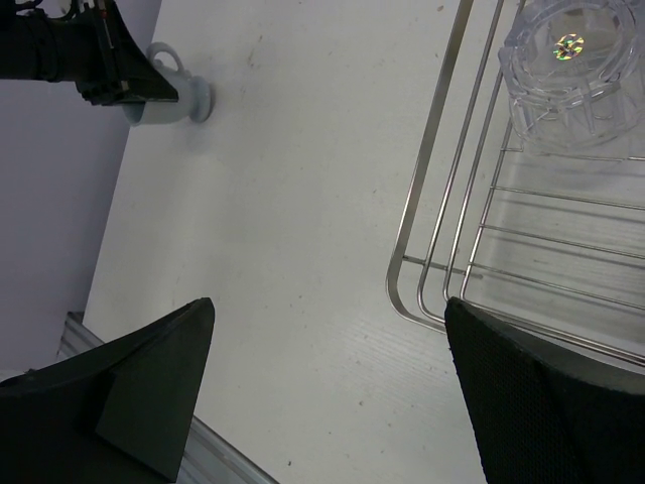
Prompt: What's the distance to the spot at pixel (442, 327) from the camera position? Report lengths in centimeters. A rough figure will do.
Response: about 32 centimeters

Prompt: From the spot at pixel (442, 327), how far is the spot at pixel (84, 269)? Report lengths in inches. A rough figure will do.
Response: about 27 inches

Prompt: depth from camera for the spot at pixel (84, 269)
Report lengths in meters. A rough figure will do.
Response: about 0.74 meters

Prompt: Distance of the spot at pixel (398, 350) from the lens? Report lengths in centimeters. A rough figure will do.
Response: about 34 centimeters

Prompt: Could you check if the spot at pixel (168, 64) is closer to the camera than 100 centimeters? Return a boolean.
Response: true

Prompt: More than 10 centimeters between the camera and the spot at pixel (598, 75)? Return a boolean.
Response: true

